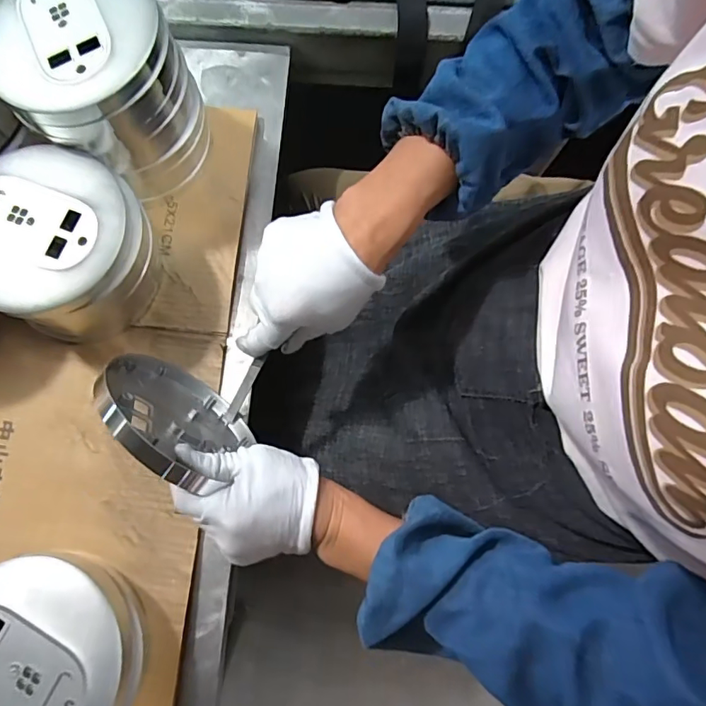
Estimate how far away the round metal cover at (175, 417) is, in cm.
38.7
